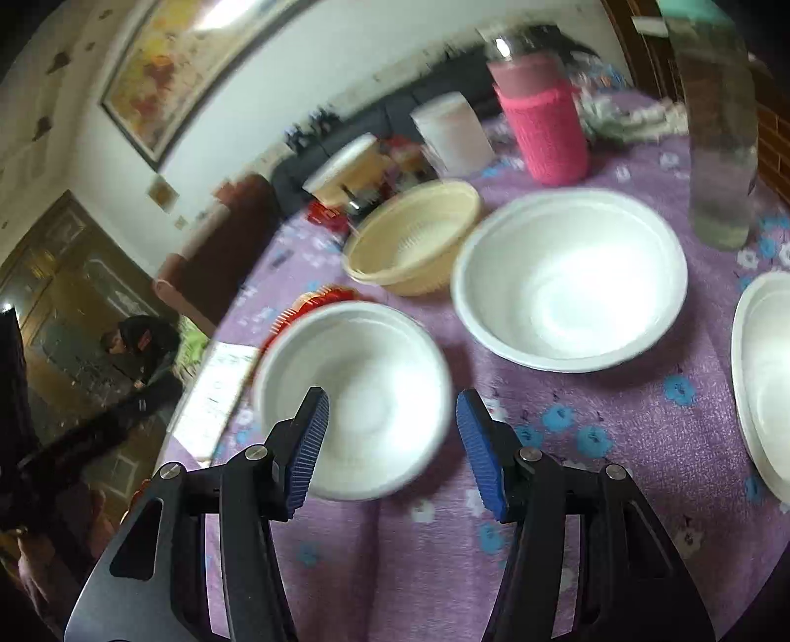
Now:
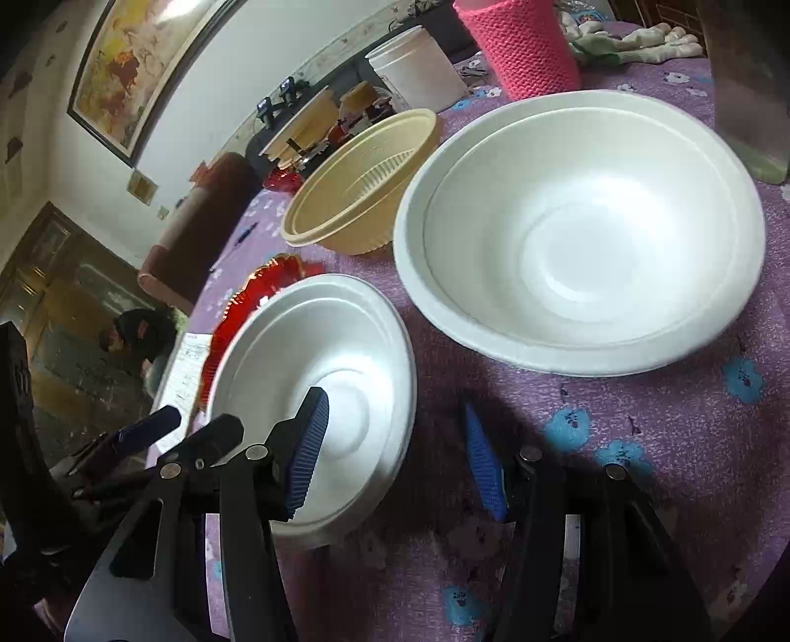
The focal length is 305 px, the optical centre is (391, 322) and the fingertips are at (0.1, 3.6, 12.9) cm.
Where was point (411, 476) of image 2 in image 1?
[451, 453]
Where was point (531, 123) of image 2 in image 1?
[547, 214]
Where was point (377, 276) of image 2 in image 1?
[424, 312]
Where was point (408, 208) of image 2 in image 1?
[463, 271]
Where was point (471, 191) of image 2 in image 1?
[502, 260]
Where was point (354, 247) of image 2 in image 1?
[407, 290]
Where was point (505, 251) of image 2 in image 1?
[522, 300]
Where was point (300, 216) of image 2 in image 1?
[361, 257]
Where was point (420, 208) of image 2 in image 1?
[470, 271]
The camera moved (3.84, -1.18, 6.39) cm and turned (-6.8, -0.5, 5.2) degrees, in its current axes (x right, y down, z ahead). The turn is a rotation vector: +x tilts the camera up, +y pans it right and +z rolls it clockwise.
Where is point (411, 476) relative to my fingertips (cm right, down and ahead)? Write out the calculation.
Match in image 1: (451, 453)
Lens distortion: small
With the camera's turn undone = (451, 453) rotated by (6.8, 0.5, -5.2) degrees = (461, 407)
Parallax in y = 407 - 476 = -69 px
Pixels from centre = 407 - 322 = 85 px
Depth = (focal length * move down - pixels from centre * move ahead) / parallax = (305 * (-1.18) - 85 * 6.39) / (-69) = (-359.9 - 543.15) / (-69) = -903.05 / (-69) = 13.1 cm
Right of the camera ~ 0.9 cm
Down from the camera ~ 7.3 cm
From the fingertips = (right, down, depth) - fingertips = (0.9, 7.3, 13.1) - (0.1, 3.6, 12.9) = (0.8, 3.7, 0.2) cm
Between the fingers? no
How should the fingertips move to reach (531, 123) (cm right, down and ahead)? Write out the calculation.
Match in image 1: (547, 214)
Lens distortion: too large to triangulate
Depth by eye ~ 12.5 cm
Right of the camera ~ 7.5 cm
Down from the camera ~ -10.7 cm
From the fingertips = (right, down, depth) - fingertips = (7.5, -10.7, 12.5) - (0.1, 3.6, 12.9) = (7.4, -14.3, -0.4) cm
Between the fingers? no
